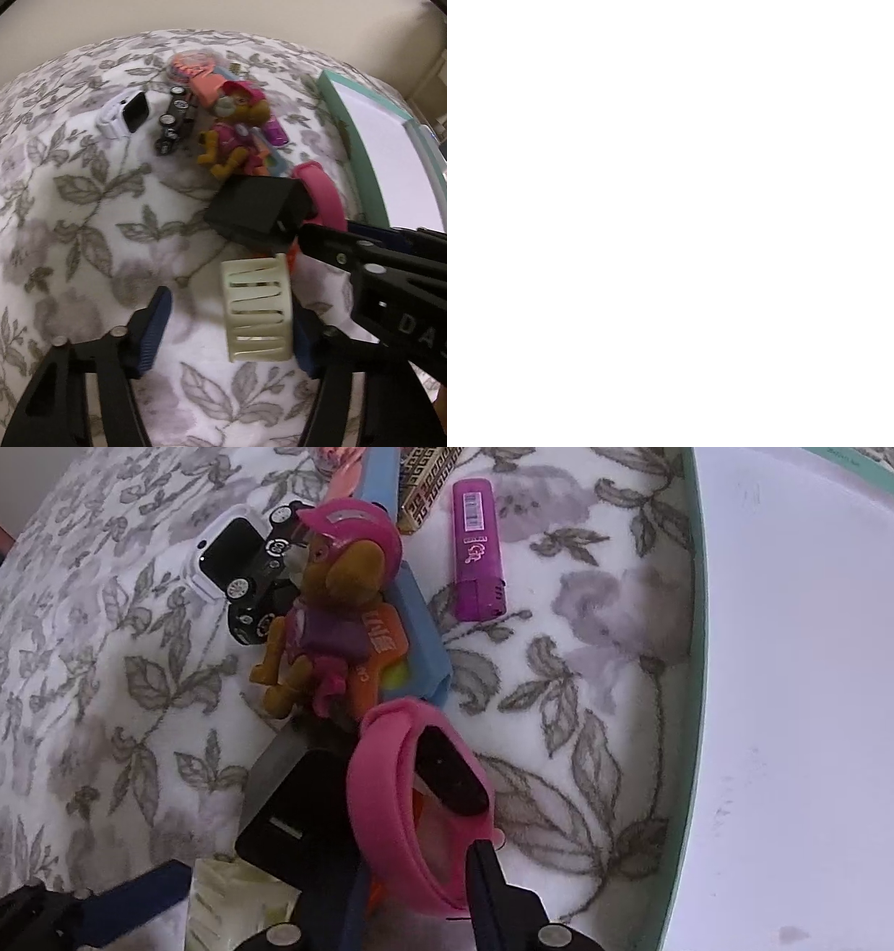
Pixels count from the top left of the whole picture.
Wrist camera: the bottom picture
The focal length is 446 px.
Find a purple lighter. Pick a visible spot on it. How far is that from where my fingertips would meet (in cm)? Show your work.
Where the fingertips would meet: at (416, 857), depth ≈ 12.9 cm
Purple lighter: at (477, 551), depth ≈ 17.5 cm
Forward = object depth − fingertip depth = 17.5 − 12.9 = 4.6 cm
Right of the fingertips ≈ 2.6 cm
Down from the fingertips ≈ -11.3 cm
Straight-line distance = √(forward² + right² + down²) = √(4.6² + 2.6² + (-11.3)²) = 12.5 cm
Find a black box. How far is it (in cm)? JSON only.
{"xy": [300, 823], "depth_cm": 11.7}
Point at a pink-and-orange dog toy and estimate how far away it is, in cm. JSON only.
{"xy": [333, 609], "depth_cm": 14.8}
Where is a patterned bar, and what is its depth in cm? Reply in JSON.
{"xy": [435, 467], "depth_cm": 19.4}
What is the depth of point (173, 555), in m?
0.254
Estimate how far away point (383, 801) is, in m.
0.103
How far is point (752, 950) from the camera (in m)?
0.106
